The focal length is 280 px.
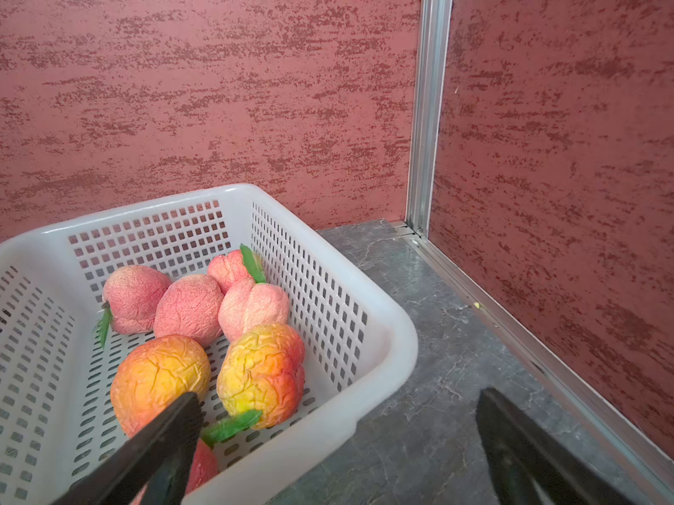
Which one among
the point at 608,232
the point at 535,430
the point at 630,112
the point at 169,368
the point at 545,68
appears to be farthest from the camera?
the point at 545,68

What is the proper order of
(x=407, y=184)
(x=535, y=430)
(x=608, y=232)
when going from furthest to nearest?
(x=407, y=184)
(x=608, y=232)
(x=535, y=430)

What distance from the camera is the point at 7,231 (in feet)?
1.308

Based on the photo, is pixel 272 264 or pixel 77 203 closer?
pixel 272 264

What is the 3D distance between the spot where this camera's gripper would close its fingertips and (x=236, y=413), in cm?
12.8

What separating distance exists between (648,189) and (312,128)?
38.2cm

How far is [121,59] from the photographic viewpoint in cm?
34.4

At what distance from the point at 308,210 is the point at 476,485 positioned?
0.403 meters

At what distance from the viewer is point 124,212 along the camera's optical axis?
0.337m

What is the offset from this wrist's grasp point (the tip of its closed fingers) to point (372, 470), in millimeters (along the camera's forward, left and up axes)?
(96, -24, -87)

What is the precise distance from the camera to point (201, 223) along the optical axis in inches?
14.85

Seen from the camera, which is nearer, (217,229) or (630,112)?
(630,112)

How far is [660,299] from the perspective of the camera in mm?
225

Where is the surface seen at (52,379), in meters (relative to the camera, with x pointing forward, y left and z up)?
(0.243, 0.246, -0.102)

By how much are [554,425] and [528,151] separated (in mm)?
251

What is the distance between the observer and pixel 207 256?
0.392 meters

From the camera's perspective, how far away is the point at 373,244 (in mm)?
454

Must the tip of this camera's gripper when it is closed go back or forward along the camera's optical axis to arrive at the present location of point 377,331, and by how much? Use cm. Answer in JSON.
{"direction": "forward", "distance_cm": 7.7}

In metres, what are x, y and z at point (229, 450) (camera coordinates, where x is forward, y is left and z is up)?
(0.208, 0.079, -0.134)

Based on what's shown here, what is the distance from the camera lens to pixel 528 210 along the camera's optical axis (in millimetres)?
327

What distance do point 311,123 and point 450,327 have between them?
0.335 metres

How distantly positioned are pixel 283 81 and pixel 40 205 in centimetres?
38.1

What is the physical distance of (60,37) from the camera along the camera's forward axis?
32.1 centimetres

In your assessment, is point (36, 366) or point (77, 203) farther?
point (77, 203)

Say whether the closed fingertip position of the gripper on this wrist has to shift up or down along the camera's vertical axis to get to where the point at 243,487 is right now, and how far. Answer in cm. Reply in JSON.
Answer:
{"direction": "down", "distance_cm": 3.5}

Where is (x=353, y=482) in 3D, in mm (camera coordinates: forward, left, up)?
(188, -11, -140)

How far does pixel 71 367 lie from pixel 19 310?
0.212ft
